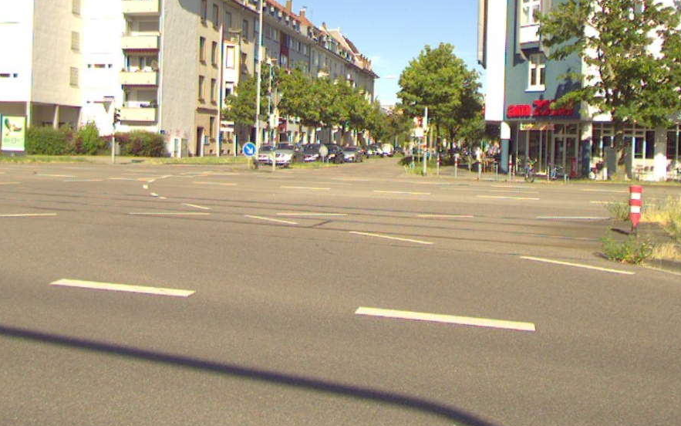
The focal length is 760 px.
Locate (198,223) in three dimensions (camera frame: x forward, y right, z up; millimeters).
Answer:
(11833, -2242, -162)

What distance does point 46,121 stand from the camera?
1920 inches

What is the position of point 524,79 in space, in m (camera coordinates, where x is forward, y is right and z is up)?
(43.93, 10.34, 7.33)

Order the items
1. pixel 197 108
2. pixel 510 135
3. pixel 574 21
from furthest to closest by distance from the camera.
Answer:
1. pixel 197 108
2. pixel 510 135
3. pixel 574 21

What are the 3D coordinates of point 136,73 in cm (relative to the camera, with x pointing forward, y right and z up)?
(5546, -1542, 1005)

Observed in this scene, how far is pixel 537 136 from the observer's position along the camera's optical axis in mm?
46457

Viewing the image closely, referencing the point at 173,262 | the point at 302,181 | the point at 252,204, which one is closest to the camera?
the point at 173,262

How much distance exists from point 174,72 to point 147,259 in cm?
5277

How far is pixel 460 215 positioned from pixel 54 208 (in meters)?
7.43

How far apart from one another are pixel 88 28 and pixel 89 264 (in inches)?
2105

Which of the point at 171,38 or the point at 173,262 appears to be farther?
the point at 171,38

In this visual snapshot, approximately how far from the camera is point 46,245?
9.07 meters

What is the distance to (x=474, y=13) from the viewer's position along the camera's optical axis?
4695cm

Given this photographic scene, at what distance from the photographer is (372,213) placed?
14374 millimetres

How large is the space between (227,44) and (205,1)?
18.4 ft

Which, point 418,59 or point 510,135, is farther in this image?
point 418,59

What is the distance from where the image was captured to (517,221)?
1393cm

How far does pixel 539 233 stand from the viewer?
40.0 feet

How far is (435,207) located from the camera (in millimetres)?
16067

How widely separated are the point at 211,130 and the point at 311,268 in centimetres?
6061

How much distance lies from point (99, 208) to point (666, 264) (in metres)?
8.99

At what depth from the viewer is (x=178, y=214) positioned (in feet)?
41.8

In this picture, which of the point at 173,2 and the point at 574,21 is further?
the point at 173,2
